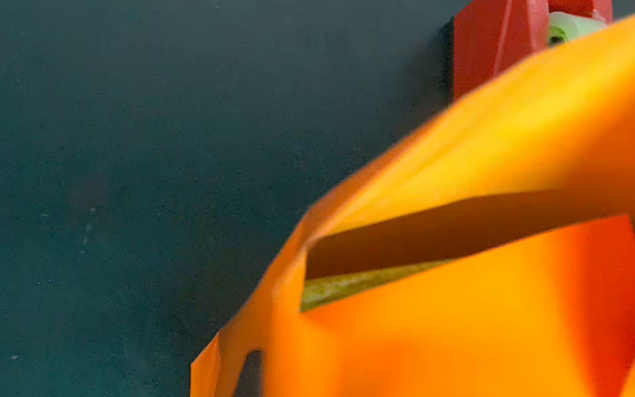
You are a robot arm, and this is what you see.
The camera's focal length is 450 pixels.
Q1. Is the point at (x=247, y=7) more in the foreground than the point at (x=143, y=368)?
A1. No

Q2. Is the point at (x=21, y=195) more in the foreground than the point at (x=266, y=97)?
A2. Yes

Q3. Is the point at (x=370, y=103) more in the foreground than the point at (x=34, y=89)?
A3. No

